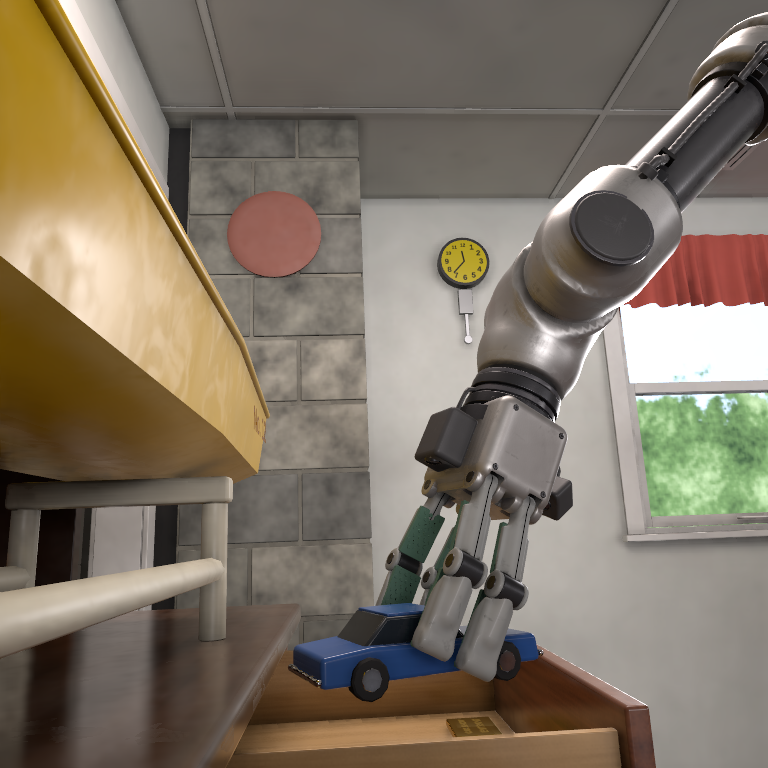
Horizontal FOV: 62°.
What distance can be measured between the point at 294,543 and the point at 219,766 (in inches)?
60.62

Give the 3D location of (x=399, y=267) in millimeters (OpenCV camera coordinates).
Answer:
(62, -462, 2552)

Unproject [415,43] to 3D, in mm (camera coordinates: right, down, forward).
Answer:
(88, -950, 1794)

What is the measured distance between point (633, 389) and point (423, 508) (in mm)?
2309

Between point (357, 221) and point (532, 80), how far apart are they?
68.0 cm

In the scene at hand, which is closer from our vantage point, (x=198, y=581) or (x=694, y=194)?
(x=694, y=194)

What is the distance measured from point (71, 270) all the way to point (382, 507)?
216.7 cm

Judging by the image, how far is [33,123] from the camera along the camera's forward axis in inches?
7.42

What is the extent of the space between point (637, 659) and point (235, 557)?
4.848 feet

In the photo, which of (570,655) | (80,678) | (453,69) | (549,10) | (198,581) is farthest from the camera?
(570,655)

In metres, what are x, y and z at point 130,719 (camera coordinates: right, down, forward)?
(-0.127, 0.168, 0.322)

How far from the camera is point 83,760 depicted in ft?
0.865

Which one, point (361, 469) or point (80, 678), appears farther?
point (361, 469)

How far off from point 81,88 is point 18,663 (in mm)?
456

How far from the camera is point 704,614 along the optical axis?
91.20 inches

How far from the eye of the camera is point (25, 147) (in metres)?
0.186

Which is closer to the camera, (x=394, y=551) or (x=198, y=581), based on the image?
(x=394, y=551)

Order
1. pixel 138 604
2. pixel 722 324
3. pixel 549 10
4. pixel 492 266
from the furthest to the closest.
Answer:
pixel 722 324, pixel 492 266, pixel 549 10, pixel 138 604

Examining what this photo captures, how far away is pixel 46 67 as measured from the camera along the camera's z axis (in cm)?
19.1

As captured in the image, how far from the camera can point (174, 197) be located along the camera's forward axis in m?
2.063

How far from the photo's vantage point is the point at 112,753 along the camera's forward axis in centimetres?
27.1

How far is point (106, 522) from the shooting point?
1.721 meters

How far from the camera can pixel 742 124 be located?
0.465 meters
